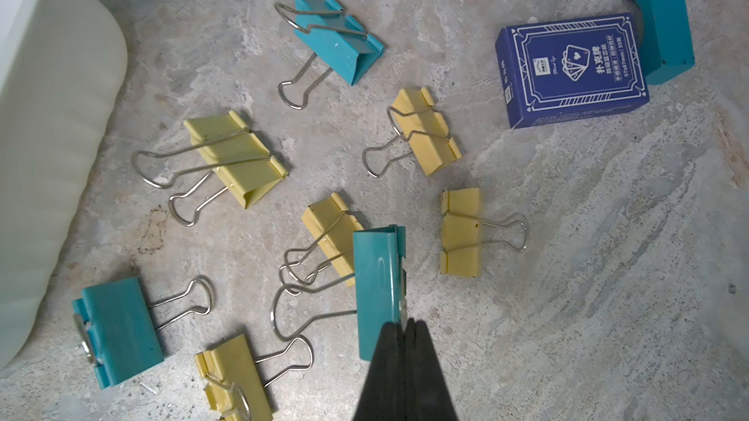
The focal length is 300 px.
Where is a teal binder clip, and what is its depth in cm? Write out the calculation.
Location: (112, 317)
Edges: (133, 277), (161, 361)
Apparent size = sqrt((161 - 133)^2 + (361 - 277)^2) = 89 px
Real size ≈ 4.8 cm
Distance from the camera = focal length * real size / apparent size = 300 * 4.8 / 89 = 16.2 cm
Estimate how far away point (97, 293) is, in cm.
16.3
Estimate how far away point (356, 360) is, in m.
0.184
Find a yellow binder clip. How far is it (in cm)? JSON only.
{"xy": [462, 228], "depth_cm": 18.8}
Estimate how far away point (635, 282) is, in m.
0.207
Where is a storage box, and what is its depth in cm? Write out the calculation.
Location: (568, 63)
Edges: (501, 79), (638, 58)
Apparent size = sqrt((638 - 501)^2 + (79 - 58)^2) = 139 px
Real size ≈ 8.7 cm
Distance from the camera = focal length * real size / apparent size = 300 * 8.7 / 139 = 18.8 cm
